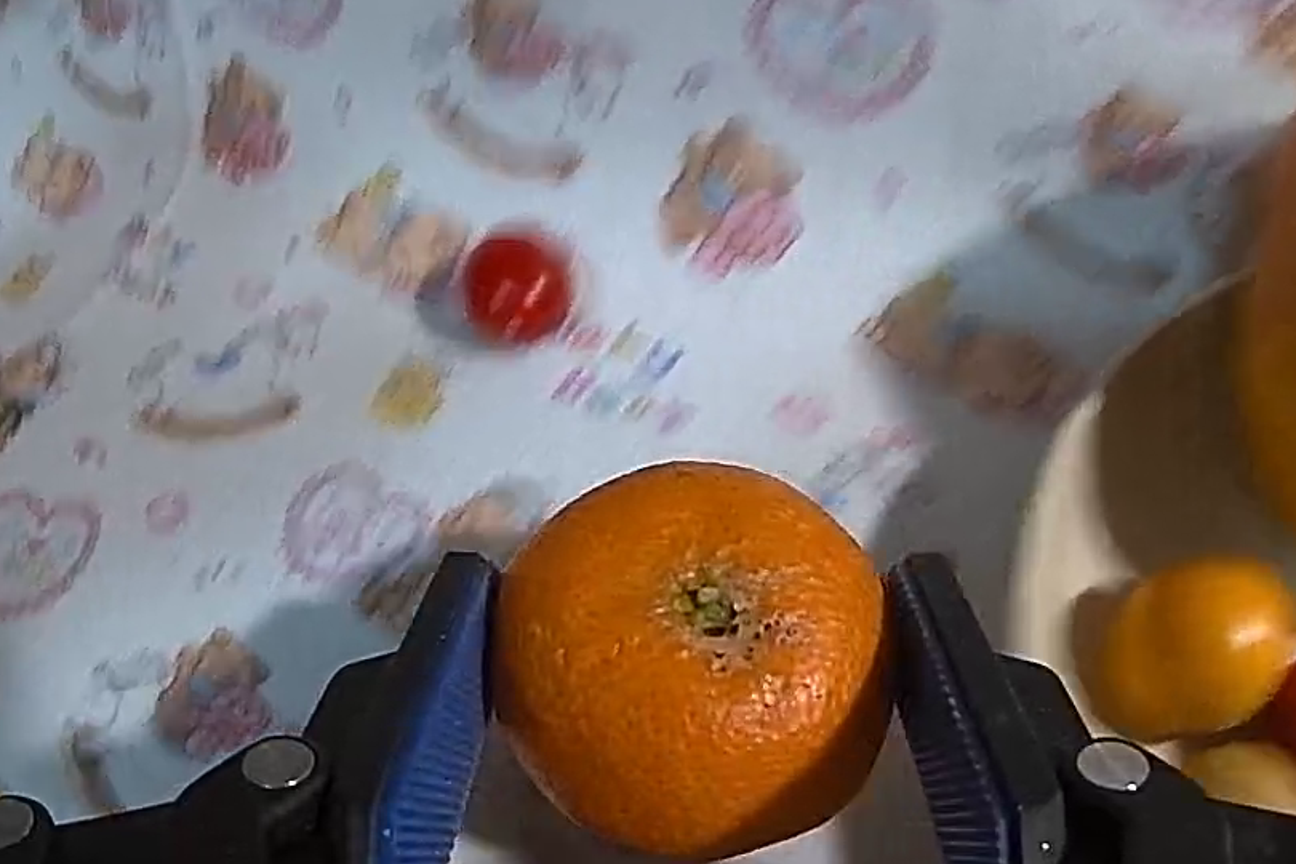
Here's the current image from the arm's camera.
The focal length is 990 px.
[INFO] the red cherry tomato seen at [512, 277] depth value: 7.6 in
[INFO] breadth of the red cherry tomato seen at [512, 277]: 0.9 in
